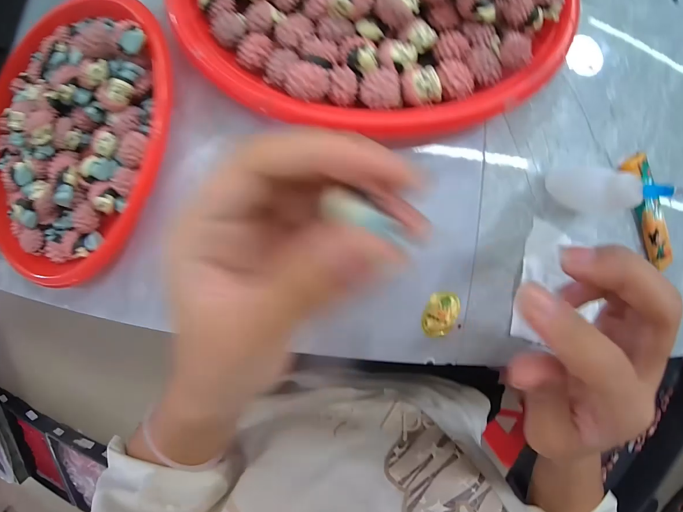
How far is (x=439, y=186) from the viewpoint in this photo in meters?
0.176

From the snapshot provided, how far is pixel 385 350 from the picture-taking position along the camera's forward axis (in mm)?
195

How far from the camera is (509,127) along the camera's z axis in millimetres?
170

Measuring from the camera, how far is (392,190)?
0.349 feet

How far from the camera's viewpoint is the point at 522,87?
0.457 ft

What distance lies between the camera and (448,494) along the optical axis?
7.43 inches

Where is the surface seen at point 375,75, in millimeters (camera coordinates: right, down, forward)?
(16, -83, 147)

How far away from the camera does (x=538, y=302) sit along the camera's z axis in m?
0.093

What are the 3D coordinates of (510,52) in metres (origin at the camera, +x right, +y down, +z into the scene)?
(0.082, -0.098, 0.136)

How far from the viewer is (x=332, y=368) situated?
33.8cm

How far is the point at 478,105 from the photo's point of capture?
0.143m
